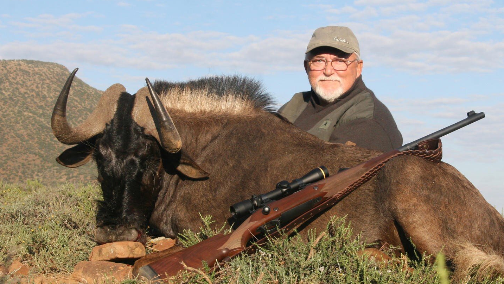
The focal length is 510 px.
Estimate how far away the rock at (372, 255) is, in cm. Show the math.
Endpoints: (359, 250), (390, 261)
Real span: about 26.7 cm
Span in the image = sqrt((390 - 359)^2 + (261 - 250)^2) = 33 px
Depth = focal length * real span / span in the image = 510 * 26.7 / 33 = 412.6 cm
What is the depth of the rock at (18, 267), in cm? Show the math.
Endpoints: (8, 268), (28, 268)
Real span: about 16.3 cm
Span in the image = 28 - 8 = 20 px
Depth = focal length * real span / span in the image = 510 * 16.3 / 20 = 415.6 cm
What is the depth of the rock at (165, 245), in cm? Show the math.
Endpoints: (152, 248), (175, 240)
Real span: about 23.2 cm
Span in the image = sqrt((175 - 152)^2 + (248 - 240)^2) = 24 px
Depth = focal length * real span / span in the image = 510 * 23.2 / 24 = 493.0 cm
